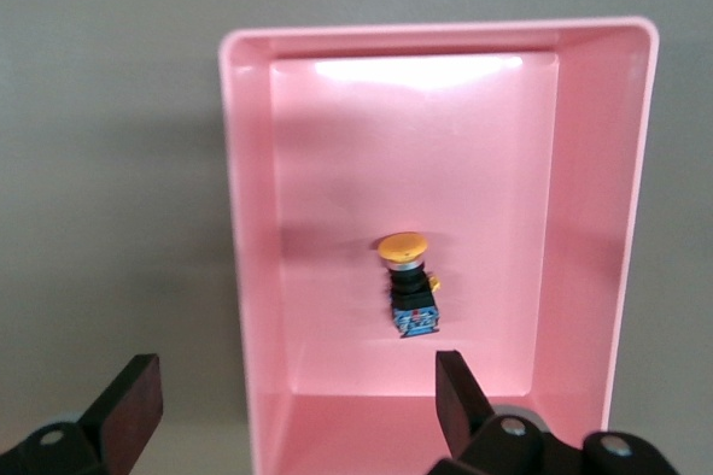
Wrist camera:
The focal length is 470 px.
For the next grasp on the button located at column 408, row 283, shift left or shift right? right
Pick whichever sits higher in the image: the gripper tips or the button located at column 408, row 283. the button located at column 408, row 283
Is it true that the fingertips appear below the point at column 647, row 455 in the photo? no
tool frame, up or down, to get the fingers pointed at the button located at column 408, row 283 down
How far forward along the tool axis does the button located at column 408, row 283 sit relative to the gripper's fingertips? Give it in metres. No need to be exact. 0.20
